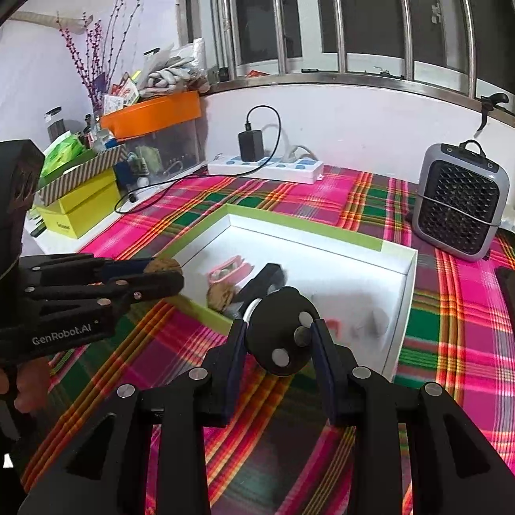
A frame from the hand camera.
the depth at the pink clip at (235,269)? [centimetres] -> About 25.6 cm.
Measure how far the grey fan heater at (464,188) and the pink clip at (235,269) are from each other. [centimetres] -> Around 27.7 cm.
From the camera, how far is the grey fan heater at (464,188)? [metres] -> Around 0.206 m.
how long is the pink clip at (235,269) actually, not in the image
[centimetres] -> Roughly 4.6 cm at its longest.
